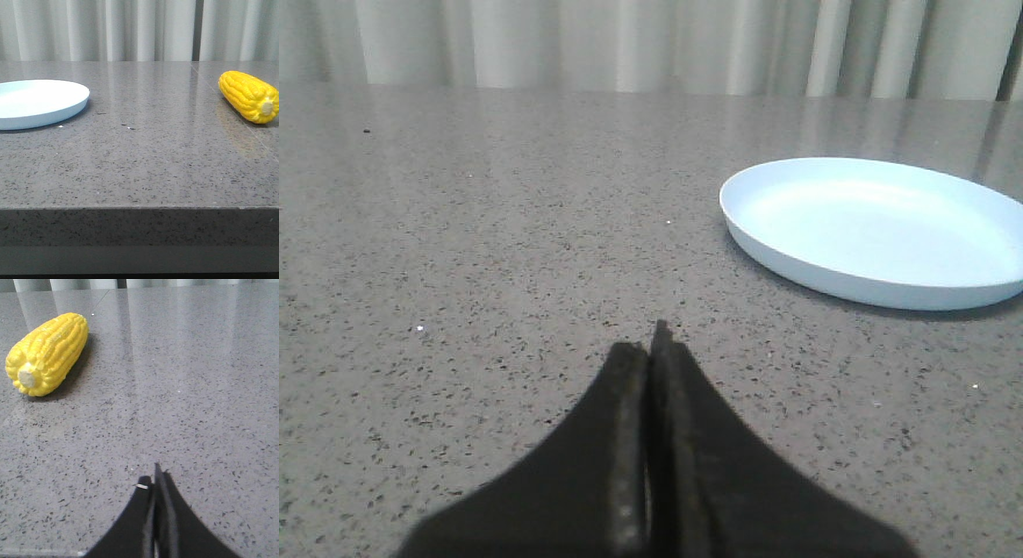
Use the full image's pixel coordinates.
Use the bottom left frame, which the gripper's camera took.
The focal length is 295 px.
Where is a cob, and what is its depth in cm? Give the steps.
Pixel: (48, 353)
Endpoints: (32, 330), (67, 374)
Size in the image = √((67 - 32)² + (374 - 330)²) = 56 px
True size ≈ 5.2 cm
Distance = focal length × true size / size in the image = 295 × 5.2 / 56 = 27.4 cm
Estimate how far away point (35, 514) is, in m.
0.171
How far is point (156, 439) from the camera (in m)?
0.221
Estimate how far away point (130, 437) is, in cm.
22.4
